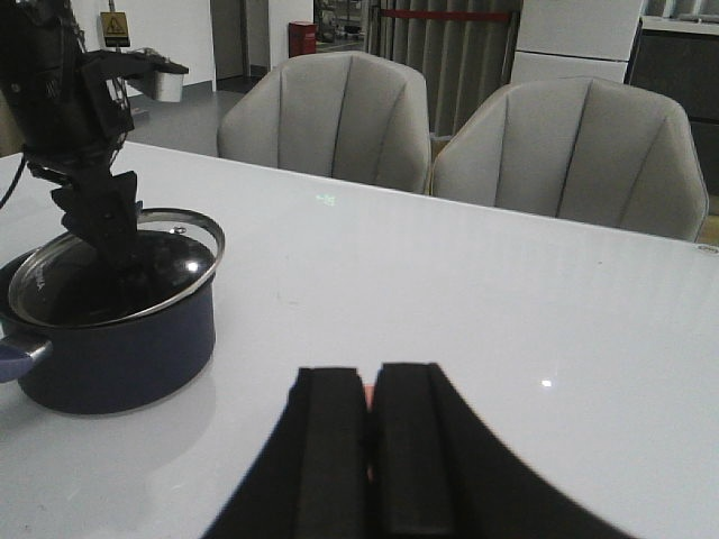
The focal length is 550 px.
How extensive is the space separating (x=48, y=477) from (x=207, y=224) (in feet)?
0.787

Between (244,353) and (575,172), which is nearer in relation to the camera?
(244,353)

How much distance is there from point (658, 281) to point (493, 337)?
0.875ft

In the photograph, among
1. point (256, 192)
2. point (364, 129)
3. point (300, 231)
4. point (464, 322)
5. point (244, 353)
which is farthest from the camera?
point (364, 129)

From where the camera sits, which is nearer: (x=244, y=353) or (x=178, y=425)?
(x=178, y=425)

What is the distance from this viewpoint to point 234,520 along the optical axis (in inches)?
2.46

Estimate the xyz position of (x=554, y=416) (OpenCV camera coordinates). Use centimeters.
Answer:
(16.4, 13.2, 46.0)

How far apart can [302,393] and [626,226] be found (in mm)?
1058

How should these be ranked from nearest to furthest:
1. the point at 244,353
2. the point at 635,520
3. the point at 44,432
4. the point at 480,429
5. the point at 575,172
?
1. the point at 480,429
2. the point at 635,520
3. the point at 44,432
4. the point at 244,353
5. the point at 575,172

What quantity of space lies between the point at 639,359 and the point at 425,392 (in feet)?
1.695

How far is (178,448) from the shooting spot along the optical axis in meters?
0.407

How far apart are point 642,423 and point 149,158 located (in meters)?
0.887

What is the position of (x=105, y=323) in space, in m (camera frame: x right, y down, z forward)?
(-0.175, 0.047, 0.389)

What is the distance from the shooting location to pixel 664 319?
604mm

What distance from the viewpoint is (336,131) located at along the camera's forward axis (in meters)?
1.255

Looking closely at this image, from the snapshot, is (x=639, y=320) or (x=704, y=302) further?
(x=704, y=302)

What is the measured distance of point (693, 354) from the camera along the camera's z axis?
54.8 cm

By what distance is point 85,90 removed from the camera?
1.190ft

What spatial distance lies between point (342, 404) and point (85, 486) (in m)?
0.360

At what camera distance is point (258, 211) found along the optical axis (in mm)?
826

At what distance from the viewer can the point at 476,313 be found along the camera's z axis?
596mm

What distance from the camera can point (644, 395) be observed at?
1.604ft

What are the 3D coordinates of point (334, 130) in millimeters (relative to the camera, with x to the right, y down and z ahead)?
(-50, -285, 1254)
